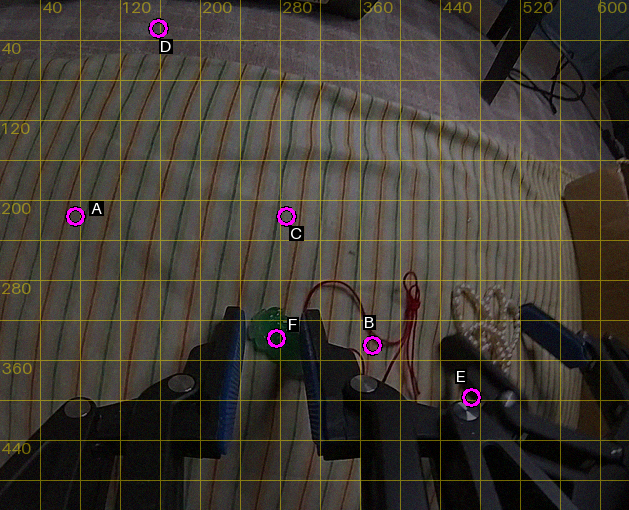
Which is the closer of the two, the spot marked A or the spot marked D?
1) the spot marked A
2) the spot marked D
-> 1
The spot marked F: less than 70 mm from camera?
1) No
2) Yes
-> 1
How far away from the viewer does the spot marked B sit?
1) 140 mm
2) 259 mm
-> 1
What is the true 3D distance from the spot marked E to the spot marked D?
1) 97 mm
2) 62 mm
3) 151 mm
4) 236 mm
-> 4
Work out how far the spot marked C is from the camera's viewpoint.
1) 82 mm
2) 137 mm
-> 2
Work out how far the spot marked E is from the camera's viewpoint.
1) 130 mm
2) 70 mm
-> 1
